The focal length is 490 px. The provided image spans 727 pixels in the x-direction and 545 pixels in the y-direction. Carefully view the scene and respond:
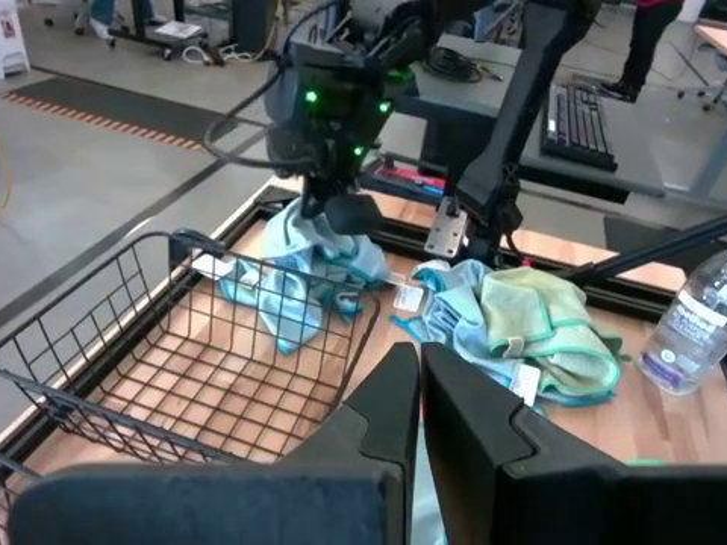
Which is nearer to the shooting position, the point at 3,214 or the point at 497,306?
the point at 497,306

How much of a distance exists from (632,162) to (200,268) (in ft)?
2.956

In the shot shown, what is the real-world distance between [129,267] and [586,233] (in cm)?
224.7

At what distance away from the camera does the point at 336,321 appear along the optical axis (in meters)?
0.651

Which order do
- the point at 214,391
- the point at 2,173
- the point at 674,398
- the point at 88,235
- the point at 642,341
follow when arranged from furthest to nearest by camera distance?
the point at 2,173 > the point at 88,235 > the point at 642,341 > the point at 674,398 > the point at 214,391

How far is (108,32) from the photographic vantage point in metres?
4.417

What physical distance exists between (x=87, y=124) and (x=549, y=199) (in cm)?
287.1

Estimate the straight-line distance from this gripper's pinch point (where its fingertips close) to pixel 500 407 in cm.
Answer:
3.8

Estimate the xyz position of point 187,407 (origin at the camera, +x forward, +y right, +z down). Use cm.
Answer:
(52.4, -18.8, 14.5)

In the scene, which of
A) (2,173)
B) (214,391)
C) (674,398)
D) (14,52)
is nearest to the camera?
(214,391)

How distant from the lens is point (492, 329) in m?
0.602

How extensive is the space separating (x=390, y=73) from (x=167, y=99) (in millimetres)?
3567

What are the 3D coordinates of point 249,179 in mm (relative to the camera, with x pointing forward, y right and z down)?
(2754, -636, -519)

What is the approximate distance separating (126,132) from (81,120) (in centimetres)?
34.7

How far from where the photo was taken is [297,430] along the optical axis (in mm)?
516

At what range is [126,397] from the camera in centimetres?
52.6

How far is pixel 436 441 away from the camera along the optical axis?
8.6cm

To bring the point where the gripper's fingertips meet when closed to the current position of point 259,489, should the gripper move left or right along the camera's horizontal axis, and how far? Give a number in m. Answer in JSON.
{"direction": "left", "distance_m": 0.020}

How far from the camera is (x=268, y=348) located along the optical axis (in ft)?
1.976

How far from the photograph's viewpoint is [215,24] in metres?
4.933

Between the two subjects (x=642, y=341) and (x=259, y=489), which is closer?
(x=259, y=489)

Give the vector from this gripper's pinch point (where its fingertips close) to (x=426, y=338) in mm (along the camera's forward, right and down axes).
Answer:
(534, 70, 67)

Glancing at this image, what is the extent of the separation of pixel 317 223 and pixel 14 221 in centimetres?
217.4

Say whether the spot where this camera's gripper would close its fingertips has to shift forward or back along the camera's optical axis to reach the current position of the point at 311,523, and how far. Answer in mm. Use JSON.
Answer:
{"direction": "back", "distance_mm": 74}

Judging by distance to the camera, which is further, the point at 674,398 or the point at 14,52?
the point at 14,52

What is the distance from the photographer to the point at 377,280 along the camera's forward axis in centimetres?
70.7

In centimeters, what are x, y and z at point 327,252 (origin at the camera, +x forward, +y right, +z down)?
(63.2, -4.5, -2.6)
